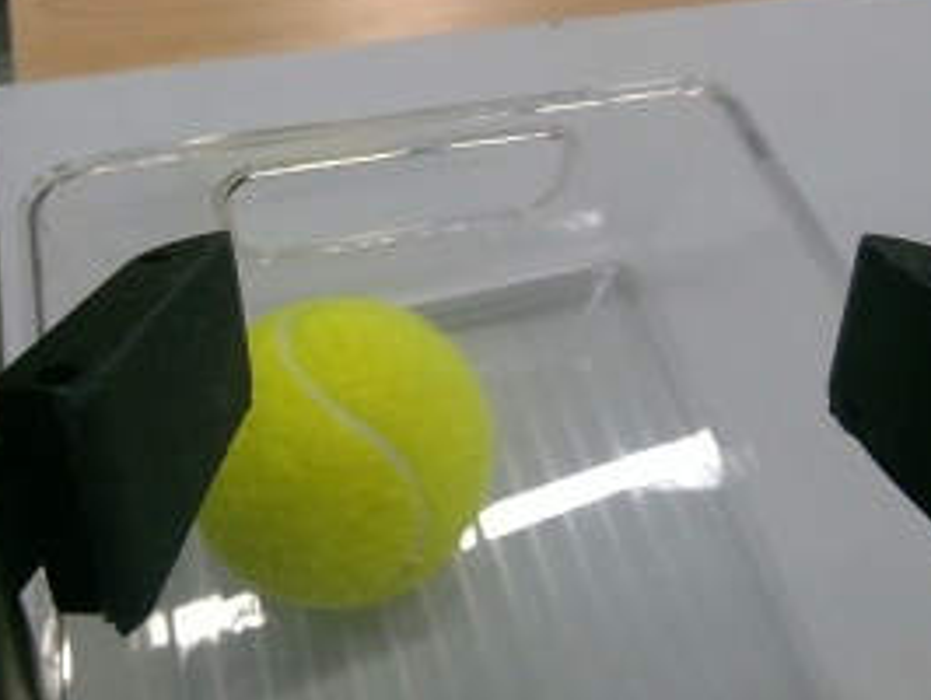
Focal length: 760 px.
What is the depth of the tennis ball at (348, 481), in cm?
16.1
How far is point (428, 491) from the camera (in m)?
0.16
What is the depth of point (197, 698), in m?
0.17
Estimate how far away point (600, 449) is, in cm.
21.2
